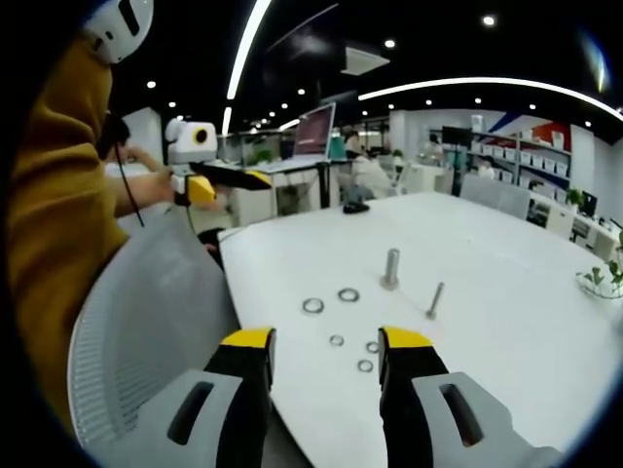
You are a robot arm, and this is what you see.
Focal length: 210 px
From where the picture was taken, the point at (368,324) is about 0.263 meters away.
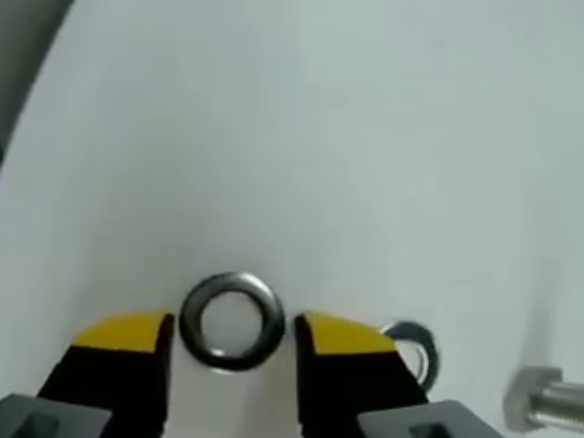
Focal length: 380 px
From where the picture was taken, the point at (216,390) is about 0.127 meters away.
